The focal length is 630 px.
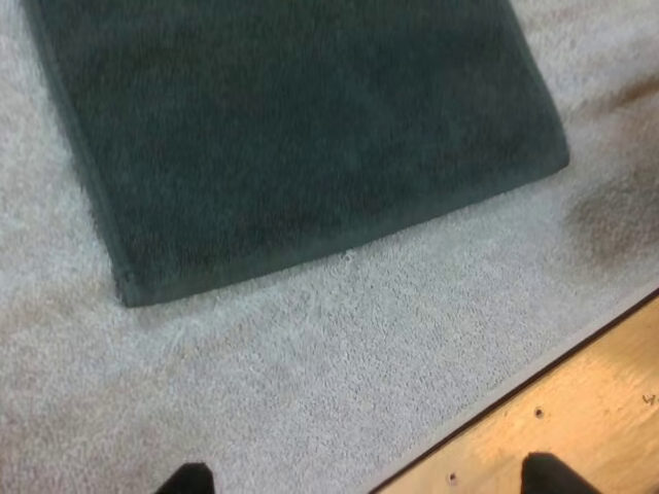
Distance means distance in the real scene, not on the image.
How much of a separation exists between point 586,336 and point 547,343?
33 millimetres

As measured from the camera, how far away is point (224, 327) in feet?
1.08

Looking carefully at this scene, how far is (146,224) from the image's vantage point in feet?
1.05

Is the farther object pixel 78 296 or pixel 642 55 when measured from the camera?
pixel 642 55

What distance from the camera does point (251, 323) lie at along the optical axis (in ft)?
1.10

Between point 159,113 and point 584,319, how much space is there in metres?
0.29

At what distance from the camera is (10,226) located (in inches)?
11.98

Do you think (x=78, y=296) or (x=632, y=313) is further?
(x=632, y=313)

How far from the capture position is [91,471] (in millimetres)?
292

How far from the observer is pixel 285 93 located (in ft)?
1.20

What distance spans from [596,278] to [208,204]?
26.5 cm

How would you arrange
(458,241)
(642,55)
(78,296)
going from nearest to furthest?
(78,296)
(458,241)
(642,55)

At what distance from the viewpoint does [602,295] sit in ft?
1.41

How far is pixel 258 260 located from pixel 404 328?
95 mm

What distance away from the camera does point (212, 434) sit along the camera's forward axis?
315mm

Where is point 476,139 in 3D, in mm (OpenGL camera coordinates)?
(86, 77, -409)

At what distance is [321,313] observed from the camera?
351mm

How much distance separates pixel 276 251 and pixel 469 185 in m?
0.14

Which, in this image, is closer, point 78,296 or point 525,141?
point 78,296

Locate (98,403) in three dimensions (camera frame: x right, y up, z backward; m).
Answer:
(-0.116, -0.069, -0.299)

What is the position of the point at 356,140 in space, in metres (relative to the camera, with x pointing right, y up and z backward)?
(0.008, 0.071, -0.376)

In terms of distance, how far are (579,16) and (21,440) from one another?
455 mm

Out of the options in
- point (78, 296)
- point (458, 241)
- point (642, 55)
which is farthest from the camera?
point (642, 55)
